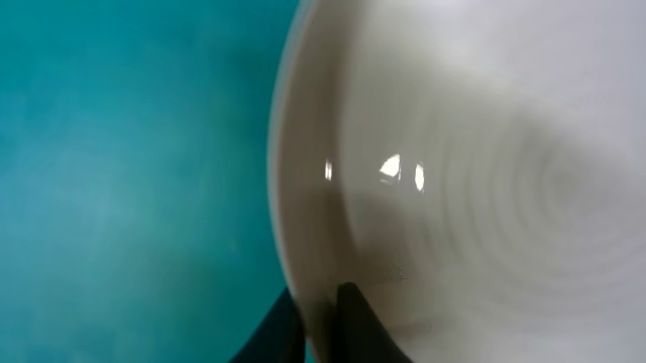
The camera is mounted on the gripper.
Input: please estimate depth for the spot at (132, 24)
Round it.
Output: The depth at the spot at (132, 24) is 3 inches.
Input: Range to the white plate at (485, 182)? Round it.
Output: The white plate at (485, 182) sits 4 inches from the camera.
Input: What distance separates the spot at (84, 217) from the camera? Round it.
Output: From the lens, the spot at (84, 217) is about 4 inches away.
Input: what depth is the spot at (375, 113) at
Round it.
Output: The distance from the camera to the spot at (375, 113) is 4 inches.
